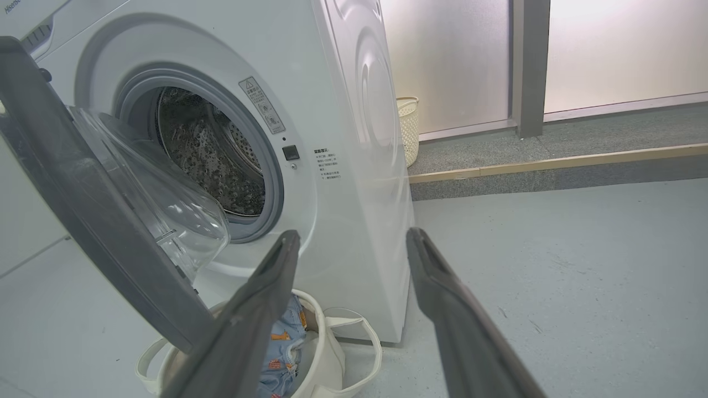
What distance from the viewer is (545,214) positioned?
867 millimetres

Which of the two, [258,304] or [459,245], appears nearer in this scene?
[258,304]

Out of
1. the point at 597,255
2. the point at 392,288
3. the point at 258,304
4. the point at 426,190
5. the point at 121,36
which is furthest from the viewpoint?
the point at 426,190

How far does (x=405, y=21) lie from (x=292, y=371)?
4.050 feet

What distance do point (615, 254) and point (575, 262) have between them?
4.00 inches

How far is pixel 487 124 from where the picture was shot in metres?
1.227

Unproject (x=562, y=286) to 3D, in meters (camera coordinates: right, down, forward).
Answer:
(0.504, 0.207, 0.632)

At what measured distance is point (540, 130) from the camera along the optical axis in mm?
1098

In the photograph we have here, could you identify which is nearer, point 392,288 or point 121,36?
point 121,36

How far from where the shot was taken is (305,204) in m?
0.471

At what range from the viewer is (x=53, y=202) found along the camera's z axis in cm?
19.5

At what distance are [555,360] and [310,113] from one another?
629 mm

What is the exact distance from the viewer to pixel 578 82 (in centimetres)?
107.1

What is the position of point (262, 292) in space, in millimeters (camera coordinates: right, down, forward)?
(-25, 27, 78)

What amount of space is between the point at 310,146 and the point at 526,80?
1.045 meters

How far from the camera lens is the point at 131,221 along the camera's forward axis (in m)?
0.233

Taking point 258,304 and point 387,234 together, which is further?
point 387,234

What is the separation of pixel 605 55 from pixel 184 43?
4.649 ft

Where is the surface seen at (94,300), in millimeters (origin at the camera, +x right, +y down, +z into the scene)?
(-1101, 440, 1139)

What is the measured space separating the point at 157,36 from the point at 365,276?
0.492 metres

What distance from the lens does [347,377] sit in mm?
581

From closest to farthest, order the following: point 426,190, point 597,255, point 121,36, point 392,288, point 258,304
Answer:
point 258,304, point 121,36, point 392,288, point 597,255, point 426,190

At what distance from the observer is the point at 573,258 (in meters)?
0.689
